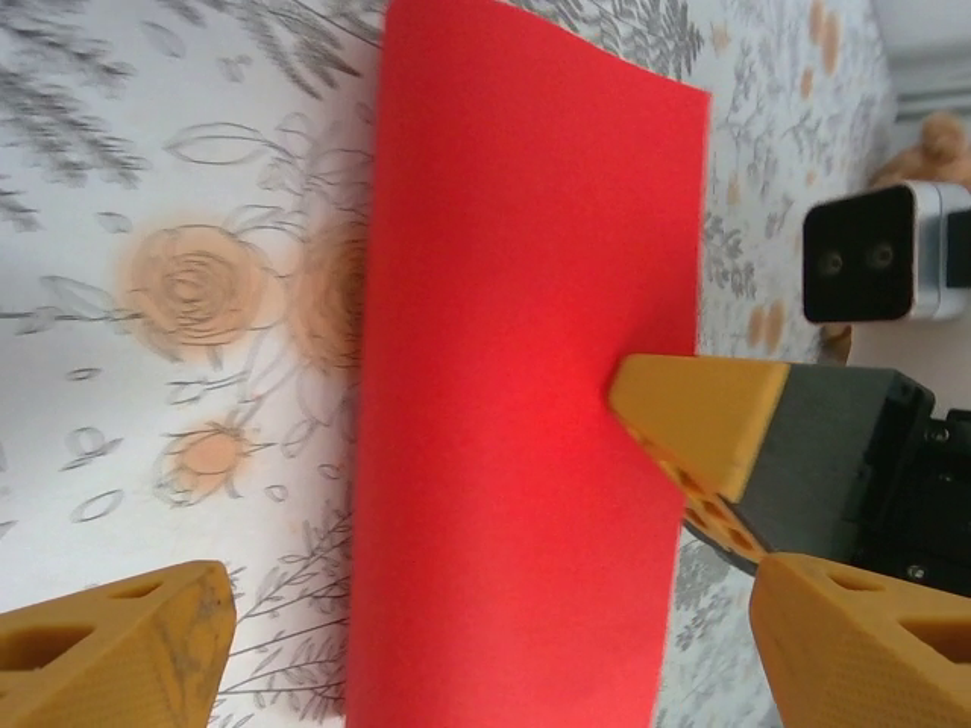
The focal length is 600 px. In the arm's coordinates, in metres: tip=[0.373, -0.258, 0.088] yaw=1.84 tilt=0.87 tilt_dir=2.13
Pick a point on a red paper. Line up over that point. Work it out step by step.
Red paper: at (537, 228)
Where the gripper would land: (252, 467)
Gap right in the image ≈ 0.053 m
Gap up in the image ≈ 0.055 m
Image right, in the arm's axes = (cos(yaw), sin(yaw)) = (cos(1.84), sin(1.84)) = (-0.266, 0.964)
Image up, in the arm's axes = (-sin(yaw), cos(yaw)) = (-0.964, -0.266)
Move = gap right × image right + gap up × image up = 0.053 × (-0.266, 0.964) + 0.055 × (-0.964, -0.266) = (-0.067, 0.036) m
New position = tip + move = (0.373, -0.258) + (-0.067, 0.036) = (0.306, -0.222) m
Length of the move = √((-0.067)² + 0.036²) = 0.076 m
Already lined up (within 0.02 m)? 0.076 ≥ 0.02, so no
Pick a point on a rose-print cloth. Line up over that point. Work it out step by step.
Rose-print cloth: at (187, 160)
Where the gripper would land: (252, 467)
Gap right in the image ≈ -0.008 m
Gap up in the image ≈ 0.071 m
Image right, in the arm's axes = (cos(yaw), sin(yaw)) = (cos(1.84), sin(1.84)) = (-0.266, 0.964)
Image up, in the arm's axes = (-sin(yaw), cos(yaw)) = (-0.964, -0.266)
Move = gap right × image right + gap up × image up = -0.008 × (-0.266, 0.964) + 0.071 × (-0.964, -0.266) = (-0.066, -0.027) m
New position = tip + move = (0.373, -0.258) + (-0.066, -0.027) = (0.307, -0.285) m
Length of the move = √((-0.066)² + (-0.027)²) = 0.071 m
Already lined up (within 0.02 m)? 0.071 ≥ 0.02, so no
